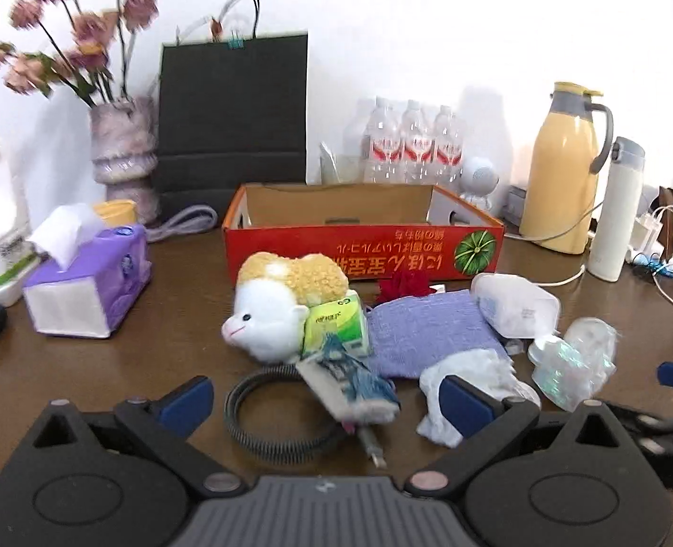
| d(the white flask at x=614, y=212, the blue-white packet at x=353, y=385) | 0.50 metres |
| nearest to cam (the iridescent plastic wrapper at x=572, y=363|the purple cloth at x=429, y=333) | the iridescent plastic wrapper |
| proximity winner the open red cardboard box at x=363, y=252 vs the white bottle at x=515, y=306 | the white bottle |
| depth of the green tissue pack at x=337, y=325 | 0.28 metres |
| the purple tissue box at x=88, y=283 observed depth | 0.26 metres |
